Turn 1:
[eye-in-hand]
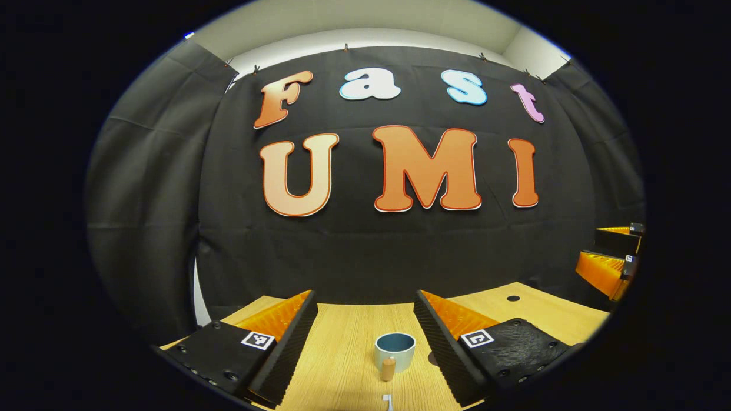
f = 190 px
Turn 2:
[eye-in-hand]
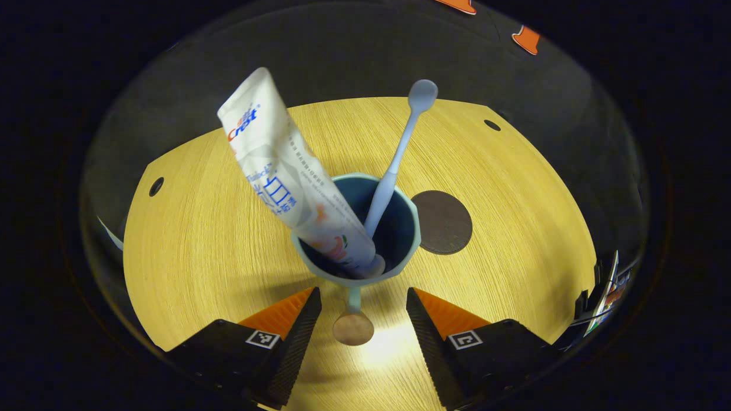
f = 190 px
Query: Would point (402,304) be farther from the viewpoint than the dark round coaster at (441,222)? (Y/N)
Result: N
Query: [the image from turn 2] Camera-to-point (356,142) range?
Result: 30.8 cm
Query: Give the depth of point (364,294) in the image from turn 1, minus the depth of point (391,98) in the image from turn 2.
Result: 23.3 cm
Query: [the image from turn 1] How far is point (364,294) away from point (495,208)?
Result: 62.9 cm
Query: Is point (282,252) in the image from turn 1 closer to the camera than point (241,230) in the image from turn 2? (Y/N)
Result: N
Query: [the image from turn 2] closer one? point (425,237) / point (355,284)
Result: Point (355,284)
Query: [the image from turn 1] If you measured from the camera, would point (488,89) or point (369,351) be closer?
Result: Point (369,351)
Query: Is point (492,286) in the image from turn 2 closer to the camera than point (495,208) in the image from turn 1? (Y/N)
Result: Y
